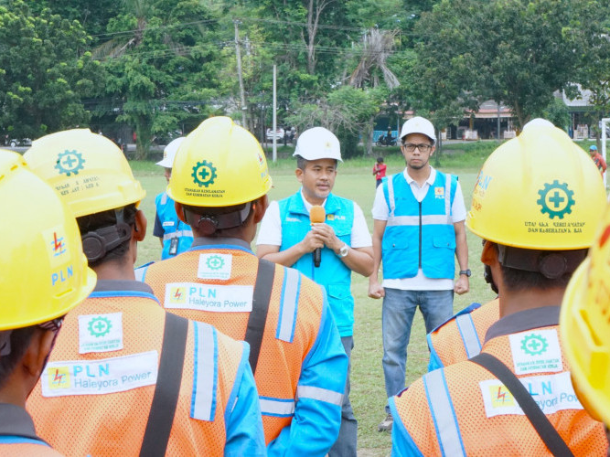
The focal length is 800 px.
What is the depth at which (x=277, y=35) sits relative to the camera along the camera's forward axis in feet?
212

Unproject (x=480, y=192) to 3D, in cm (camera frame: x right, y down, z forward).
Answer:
(54, -11, 250)

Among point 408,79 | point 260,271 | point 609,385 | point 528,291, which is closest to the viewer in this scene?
point 609,385

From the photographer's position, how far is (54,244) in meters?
1.73

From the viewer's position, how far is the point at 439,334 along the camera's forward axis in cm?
262

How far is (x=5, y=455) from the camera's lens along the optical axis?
152 cm

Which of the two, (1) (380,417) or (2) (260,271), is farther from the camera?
(1) (380,417)

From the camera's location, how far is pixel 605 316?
3.52ft

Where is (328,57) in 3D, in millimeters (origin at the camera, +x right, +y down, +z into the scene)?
(1912, -13793, 64703)

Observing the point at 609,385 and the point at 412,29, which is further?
the point at 412,29

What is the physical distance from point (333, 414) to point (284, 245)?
242 centimetres

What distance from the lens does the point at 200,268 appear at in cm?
307

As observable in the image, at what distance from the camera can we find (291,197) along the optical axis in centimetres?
556

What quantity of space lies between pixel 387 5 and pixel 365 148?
1354 cm

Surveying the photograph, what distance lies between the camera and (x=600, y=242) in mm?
1097

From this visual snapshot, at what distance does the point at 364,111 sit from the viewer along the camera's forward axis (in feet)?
195

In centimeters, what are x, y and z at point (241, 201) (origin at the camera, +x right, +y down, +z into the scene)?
(-25, -11, 315)

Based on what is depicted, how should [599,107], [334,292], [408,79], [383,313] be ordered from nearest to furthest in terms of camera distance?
[334,292], [383,313], [599,107], [408,79]

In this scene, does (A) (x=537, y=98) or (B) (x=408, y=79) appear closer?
(A) (x=537, y=98)

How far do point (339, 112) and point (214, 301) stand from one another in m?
56.3

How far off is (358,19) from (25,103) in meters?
29.1

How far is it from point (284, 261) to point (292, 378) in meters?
2.18

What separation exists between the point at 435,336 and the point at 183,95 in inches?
2337
